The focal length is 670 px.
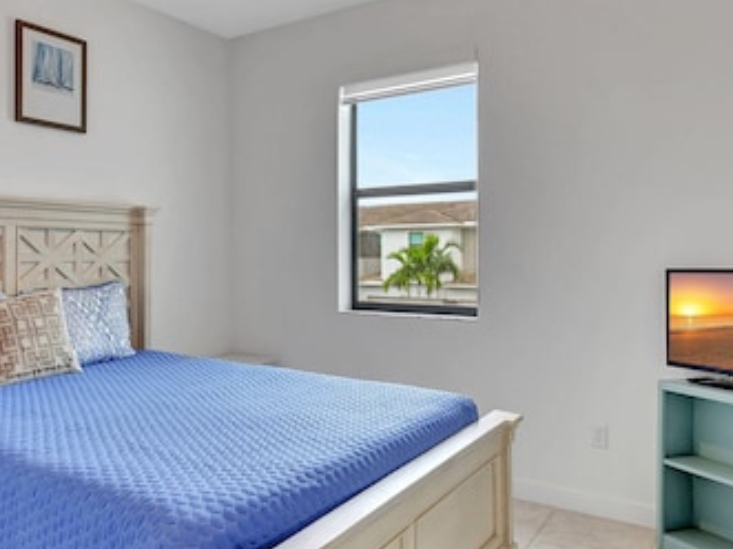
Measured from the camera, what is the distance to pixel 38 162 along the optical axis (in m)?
3.05

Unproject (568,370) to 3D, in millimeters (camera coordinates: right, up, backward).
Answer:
(915, -440, -3278)

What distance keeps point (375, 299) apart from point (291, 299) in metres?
0.51

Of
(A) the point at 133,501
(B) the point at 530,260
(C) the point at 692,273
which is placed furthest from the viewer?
(B) the point at 530,260

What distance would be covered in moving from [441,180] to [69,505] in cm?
274

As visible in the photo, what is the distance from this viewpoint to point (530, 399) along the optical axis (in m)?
3.38

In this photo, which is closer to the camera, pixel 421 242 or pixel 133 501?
pixel 133 501

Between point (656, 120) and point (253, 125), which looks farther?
point (253, 125)

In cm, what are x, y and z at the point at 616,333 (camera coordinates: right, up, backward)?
(109, -25, -316)

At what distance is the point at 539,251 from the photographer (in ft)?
10.9

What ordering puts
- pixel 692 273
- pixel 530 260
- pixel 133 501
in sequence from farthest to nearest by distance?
pixel 530 260, pixel 692 273, pixel 133 501

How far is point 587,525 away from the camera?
123 inches

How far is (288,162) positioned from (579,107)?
66.4 inches

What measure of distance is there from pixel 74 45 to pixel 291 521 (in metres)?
2.74

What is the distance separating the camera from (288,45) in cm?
401

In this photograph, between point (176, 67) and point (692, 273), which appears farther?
point (176, 67)

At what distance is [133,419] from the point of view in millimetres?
2043

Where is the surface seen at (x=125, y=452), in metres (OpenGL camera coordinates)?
(-0.64, -0.47, -1.70)

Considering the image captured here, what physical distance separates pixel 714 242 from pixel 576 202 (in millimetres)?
565

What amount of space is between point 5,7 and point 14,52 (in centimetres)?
20

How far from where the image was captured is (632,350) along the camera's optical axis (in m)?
3.13

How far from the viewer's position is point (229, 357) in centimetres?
414

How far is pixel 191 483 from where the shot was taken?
4.94 feet
